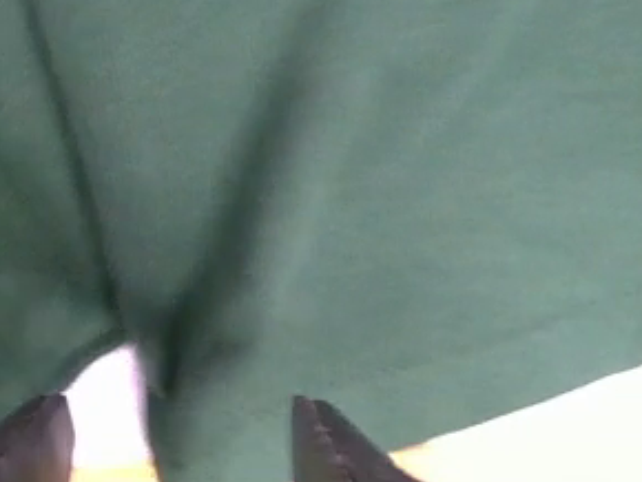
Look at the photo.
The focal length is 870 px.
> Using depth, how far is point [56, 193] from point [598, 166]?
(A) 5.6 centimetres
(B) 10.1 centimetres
B
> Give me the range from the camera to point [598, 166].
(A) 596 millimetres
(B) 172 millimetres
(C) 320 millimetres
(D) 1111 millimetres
B
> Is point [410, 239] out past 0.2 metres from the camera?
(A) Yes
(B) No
B
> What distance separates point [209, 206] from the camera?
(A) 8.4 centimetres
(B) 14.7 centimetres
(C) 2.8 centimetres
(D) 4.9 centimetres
B
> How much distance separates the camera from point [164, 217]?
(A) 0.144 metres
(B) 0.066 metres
A
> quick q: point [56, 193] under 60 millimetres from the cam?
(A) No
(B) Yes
A
